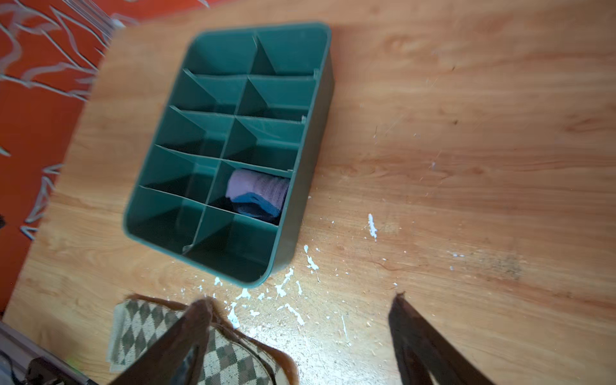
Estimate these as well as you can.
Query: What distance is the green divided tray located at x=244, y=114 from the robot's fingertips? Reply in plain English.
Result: Around 280 mm, I'd say.
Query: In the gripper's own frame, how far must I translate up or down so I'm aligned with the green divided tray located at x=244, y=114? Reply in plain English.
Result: Go 33 mm up.
